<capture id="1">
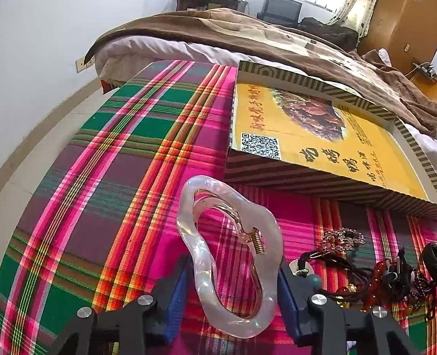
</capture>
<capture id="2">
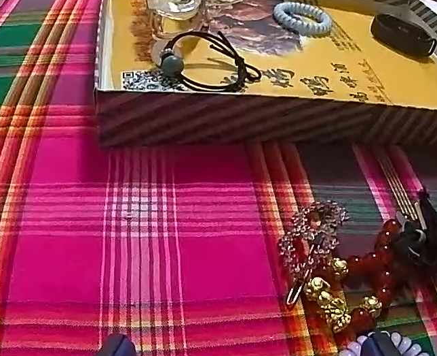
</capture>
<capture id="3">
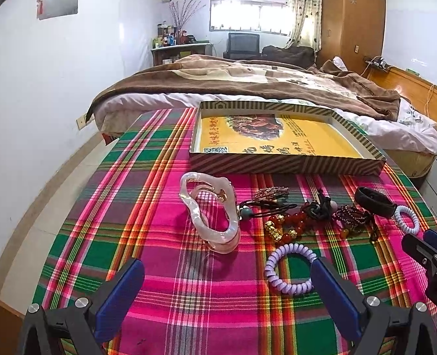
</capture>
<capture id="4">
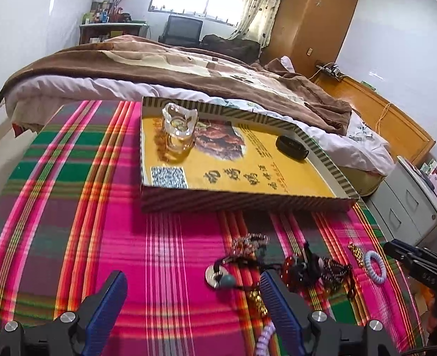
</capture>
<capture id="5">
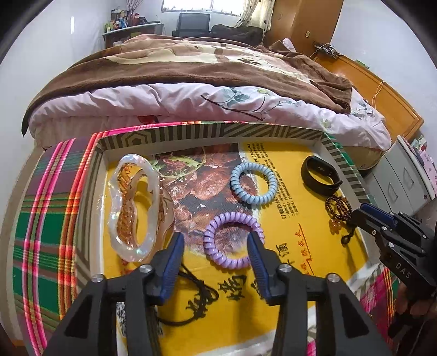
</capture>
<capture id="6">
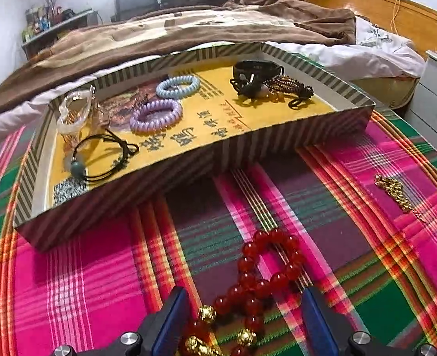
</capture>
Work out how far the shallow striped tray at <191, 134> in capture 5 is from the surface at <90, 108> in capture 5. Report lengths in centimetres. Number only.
41.6
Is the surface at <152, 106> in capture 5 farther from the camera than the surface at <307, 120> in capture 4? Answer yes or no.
no
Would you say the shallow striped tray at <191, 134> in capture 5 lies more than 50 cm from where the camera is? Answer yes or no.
no
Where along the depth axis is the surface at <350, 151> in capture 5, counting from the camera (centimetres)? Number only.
63.2
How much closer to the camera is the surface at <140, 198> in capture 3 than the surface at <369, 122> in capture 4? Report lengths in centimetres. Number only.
115.4
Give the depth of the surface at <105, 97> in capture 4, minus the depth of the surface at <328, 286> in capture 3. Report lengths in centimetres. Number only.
48.9
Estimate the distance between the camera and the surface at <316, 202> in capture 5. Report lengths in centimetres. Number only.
18.3
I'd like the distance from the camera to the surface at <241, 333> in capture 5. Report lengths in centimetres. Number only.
9.1
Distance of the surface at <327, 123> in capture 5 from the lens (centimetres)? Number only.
53.2
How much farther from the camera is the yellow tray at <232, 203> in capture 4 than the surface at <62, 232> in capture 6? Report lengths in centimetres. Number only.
7.5
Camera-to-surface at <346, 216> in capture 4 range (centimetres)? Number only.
30.9
